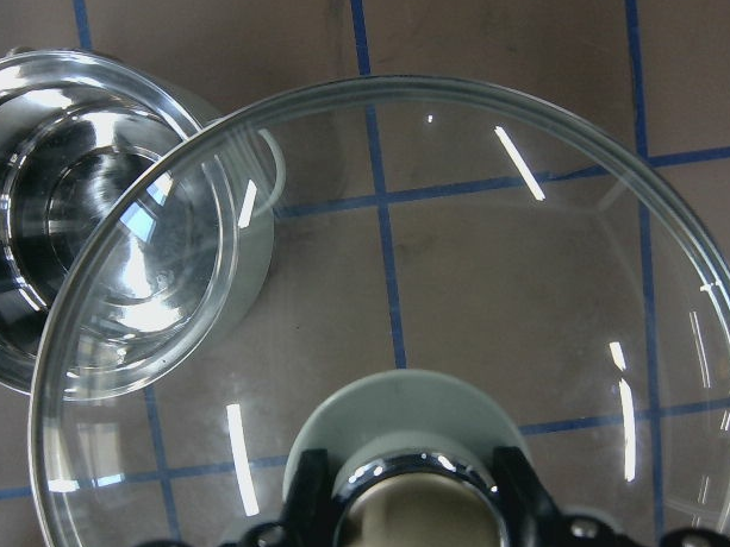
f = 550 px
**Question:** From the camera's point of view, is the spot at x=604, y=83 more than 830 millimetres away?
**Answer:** no

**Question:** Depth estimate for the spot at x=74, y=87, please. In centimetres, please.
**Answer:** 38.4 centimetres

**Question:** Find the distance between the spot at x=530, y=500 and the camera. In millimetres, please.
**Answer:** 125 millimetres

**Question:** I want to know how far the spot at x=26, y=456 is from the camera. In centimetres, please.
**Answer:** 54.1 centimetres

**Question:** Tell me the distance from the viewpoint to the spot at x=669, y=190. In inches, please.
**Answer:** 7.2 inches

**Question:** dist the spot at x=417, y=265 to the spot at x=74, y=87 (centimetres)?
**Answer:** 29.2 centimetres

